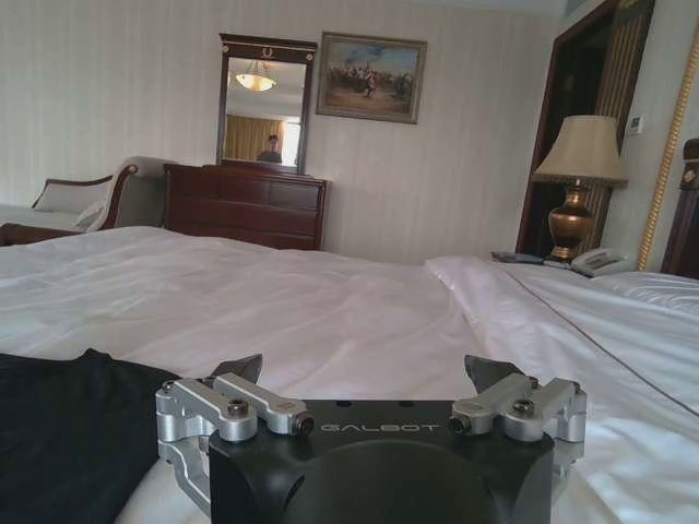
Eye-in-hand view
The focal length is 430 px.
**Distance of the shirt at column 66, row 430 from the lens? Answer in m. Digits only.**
0.40

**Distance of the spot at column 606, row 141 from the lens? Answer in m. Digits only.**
2.01

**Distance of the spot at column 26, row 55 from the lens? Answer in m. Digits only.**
3.39

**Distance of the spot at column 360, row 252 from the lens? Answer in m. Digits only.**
3.58

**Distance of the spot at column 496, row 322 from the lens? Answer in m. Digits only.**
0.83

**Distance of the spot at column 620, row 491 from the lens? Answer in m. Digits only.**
0.38

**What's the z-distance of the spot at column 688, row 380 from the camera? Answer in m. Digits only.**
0.57

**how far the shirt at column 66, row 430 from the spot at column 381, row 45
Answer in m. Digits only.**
3.46

